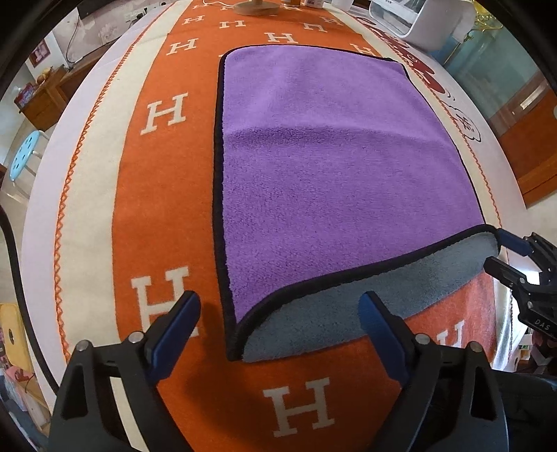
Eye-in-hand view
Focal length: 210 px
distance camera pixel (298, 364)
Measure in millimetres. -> About 119mm
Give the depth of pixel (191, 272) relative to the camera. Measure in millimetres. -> About 128mm
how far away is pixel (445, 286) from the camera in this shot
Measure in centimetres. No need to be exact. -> About 13cm
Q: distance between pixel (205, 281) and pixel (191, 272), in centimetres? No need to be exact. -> About 1cm
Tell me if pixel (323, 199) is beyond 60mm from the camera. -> Yes
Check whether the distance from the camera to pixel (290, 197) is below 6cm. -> No
